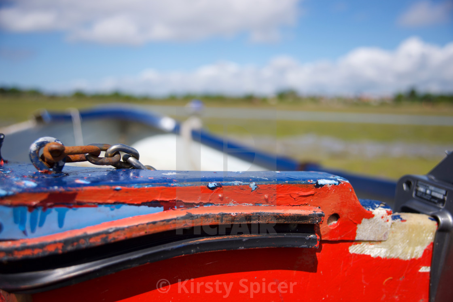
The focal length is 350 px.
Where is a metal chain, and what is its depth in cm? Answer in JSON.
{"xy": [82, 154], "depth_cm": 39.8}
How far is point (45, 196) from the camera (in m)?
0.356
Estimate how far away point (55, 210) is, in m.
0.361
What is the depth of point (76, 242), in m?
0.359
